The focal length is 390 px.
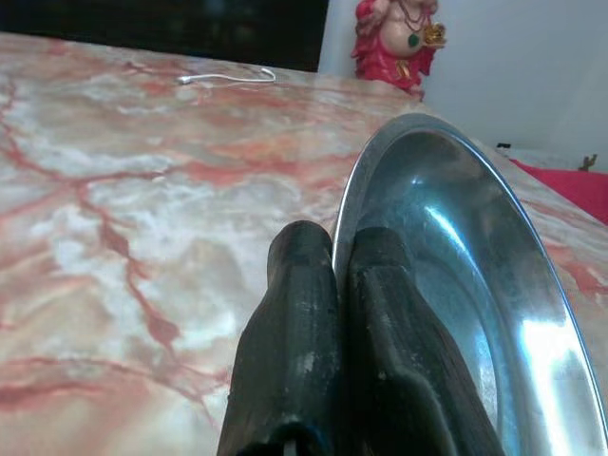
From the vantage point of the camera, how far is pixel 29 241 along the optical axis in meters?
0.249

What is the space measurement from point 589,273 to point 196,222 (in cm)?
35.0

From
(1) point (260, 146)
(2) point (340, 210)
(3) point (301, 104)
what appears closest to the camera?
(2) point (340, 210)

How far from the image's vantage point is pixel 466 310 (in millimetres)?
183

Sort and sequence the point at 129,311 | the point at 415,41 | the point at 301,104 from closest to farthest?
1. the point at 129,311
2. the point at 301,104
3. the point at 415,41

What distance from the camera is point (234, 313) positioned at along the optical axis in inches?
9.10

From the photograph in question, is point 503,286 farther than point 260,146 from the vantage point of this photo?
No

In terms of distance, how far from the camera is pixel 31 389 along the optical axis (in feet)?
0.567

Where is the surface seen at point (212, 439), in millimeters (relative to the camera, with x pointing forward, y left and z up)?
(169, 43, -93)

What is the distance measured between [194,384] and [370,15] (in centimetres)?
119.3

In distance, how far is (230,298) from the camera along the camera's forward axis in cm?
24.0

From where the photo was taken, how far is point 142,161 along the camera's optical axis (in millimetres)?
363

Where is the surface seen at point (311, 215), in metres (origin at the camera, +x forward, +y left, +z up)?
(0.339, -0.002, 0.011)

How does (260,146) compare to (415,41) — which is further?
(415,41)

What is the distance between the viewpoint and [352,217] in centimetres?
9.7

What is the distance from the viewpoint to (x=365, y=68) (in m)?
1.232

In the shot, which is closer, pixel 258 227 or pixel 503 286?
pixel 503 286

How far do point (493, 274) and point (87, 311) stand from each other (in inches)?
8.64

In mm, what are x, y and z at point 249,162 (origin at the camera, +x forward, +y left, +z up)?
(404, 62, 68)

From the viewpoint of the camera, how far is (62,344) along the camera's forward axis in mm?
194

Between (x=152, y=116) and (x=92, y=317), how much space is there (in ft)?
1.051

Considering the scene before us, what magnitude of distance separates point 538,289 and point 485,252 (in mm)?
32

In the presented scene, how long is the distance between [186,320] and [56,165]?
213 mm
